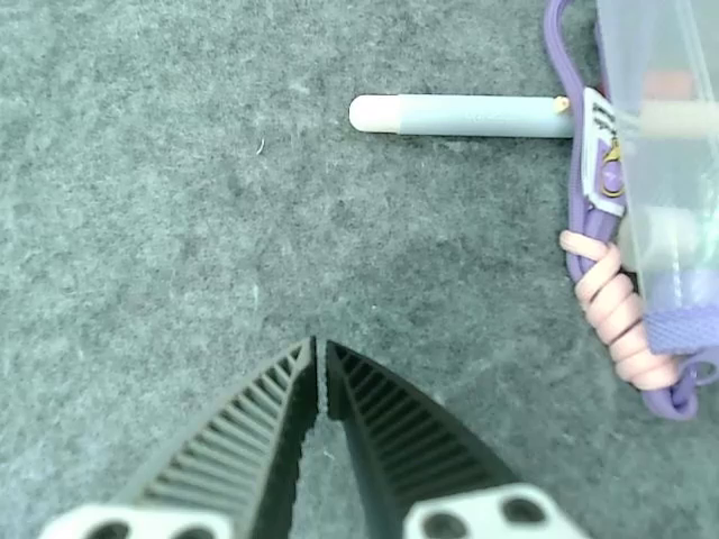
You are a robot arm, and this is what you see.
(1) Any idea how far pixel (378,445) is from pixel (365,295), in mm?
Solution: 66
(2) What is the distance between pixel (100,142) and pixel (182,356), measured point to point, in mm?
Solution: 74
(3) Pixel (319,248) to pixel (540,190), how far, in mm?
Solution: 72
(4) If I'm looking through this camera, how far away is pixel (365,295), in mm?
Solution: 152
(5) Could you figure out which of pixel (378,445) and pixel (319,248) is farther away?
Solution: pixel (319,248)
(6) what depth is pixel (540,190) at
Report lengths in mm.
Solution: 161
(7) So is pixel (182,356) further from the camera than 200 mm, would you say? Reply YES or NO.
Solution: NO
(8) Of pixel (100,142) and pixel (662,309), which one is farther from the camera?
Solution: pixel (100,142)
